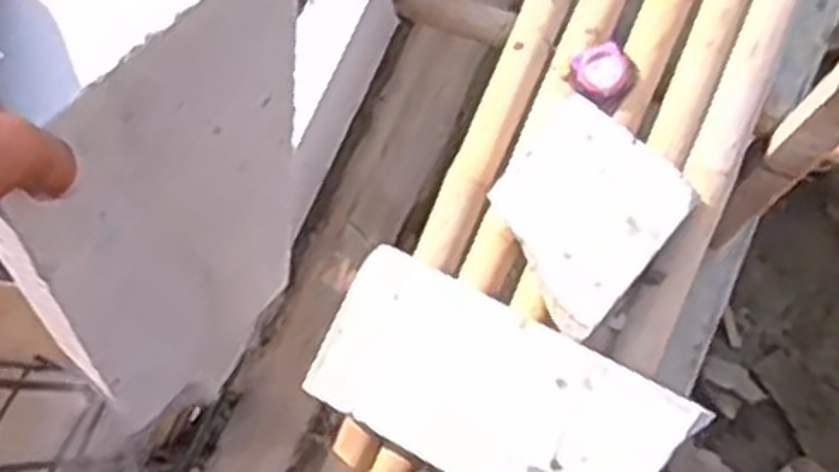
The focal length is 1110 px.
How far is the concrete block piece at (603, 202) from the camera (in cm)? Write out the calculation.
Endpoints: (674, 165), (552, 322)
Real span ≈ 24.7 cm
Span in pixels = sqrt((674 - 552)^2 + (322 - 165)^2) = 199 px
Distance from the camera = focal length * real span / span in pixels = 1110 * 24.7 / 199 = 137.8 cm
